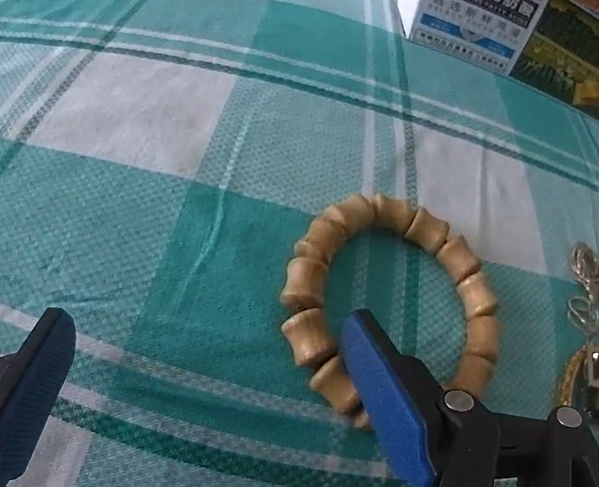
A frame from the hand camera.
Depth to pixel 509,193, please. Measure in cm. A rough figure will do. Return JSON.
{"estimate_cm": 20}

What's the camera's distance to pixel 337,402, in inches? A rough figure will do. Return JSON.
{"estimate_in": 5}

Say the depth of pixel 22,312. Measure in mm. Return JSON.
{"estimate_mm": 114}

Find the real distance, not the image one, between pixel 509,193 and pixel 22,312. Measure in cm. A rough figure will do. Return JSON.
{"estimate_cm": 22}

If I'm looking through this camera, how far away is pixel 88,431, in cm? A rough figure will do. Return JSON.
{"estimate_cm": 10}

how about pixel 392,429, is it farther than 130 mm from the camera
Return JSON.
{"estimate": false}

